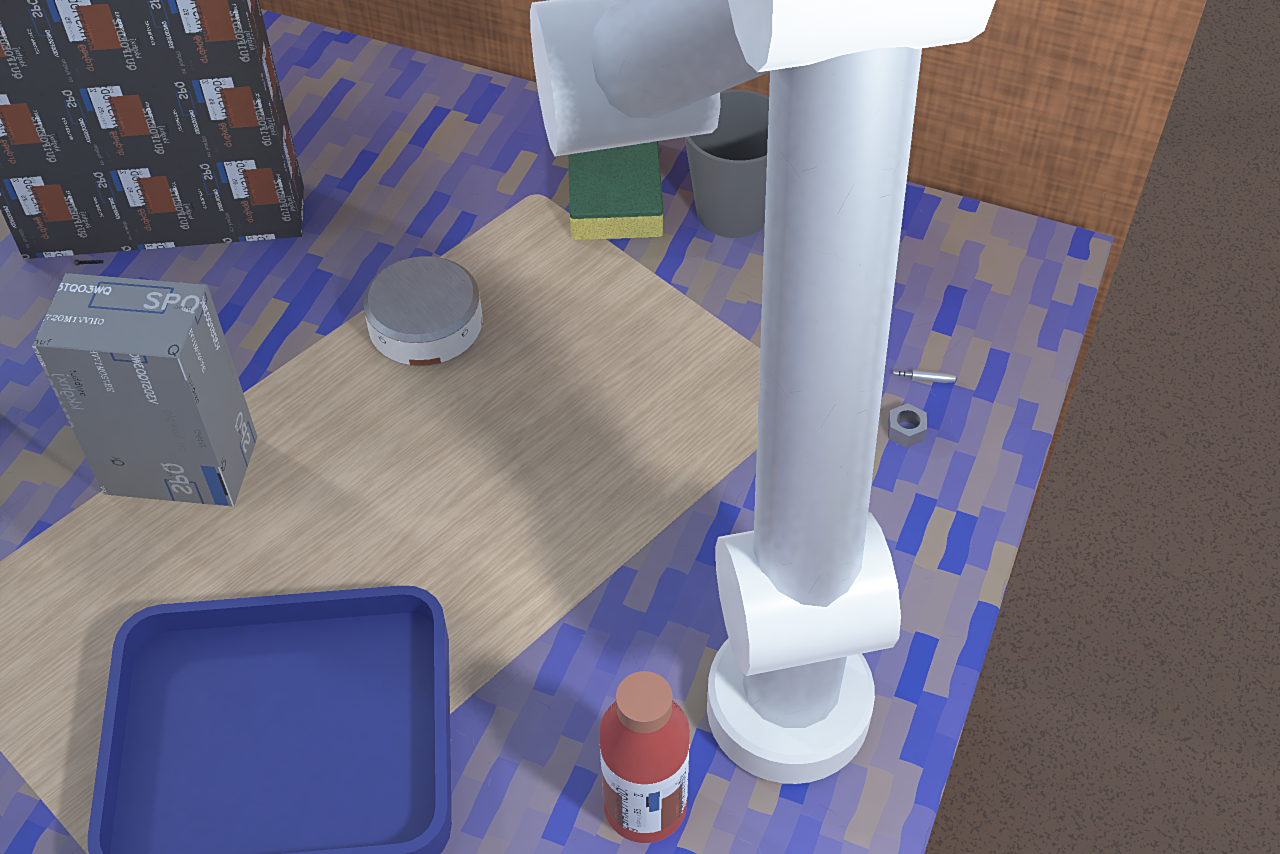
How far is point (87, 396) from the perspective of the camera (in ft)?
3.243

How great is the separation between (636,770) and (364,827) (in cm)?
18.7

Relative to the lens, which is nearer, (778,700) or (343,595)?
(778,700)

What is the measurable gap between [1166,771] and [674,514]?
1.019m

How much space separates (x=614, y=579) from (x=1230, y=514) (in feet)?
4.197

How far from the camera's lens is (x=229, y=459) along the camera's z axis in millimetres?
1053

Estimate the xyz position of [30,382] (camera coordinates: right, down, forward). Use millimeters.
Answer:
(-445, -32, 1141)

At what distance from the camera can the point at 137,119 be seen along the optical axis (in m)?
1.120

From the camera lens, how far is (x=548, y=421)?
3.661ft

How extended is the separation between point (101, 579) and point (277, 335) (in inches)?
9.08

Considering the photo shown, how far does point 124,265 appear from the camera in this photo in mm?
1212

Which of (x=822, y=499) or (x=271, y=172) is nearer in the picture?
(x=822, y=499)

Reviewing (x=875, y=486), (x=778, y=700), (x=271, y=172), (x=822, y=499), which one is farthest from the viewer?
(x=271, y=172)

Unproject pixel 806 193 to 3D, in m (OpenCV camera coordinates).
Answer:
(0.067, -0.095, 0.634)

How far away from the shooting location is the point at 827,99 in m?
0.598

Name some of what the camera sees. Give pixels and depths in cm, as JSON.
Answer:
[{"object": "can", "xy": [423, 311], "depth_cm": 113.4}, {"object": "tray", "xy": [278, 727], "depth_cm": 96.7}]

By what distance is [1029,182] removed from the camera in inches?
50.90

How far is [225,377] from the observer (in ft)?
3.383
